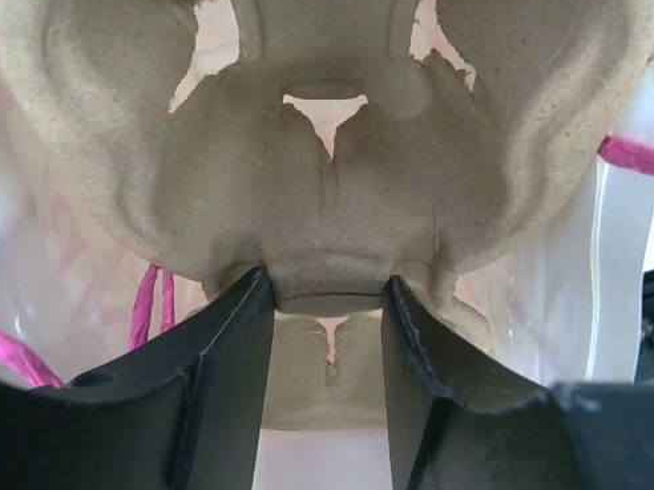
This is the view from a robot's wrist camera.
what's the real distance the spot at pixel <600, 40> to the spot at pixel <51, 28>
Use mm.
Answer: Around 102 millimetres.
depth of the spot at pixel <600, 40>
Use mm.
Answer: It's 95 millimetres away.
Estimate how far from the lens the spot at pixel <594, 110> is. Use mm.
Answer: Its depth is about 103 millimetres.
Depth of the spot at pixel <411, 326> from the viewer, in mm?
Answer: That's 101 millimetres.
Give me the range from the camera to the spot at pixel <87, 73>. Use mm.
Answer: Approximately 102 millimetres.
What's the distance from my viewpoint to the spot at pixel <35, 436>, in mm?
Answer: 42 millimetres from the camera.
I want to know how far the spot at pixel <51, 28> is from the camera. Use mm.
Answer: I'd say 94 millimetres.
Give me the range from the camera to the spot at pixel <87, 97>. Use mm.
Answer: Estimated at 104 millimetres.
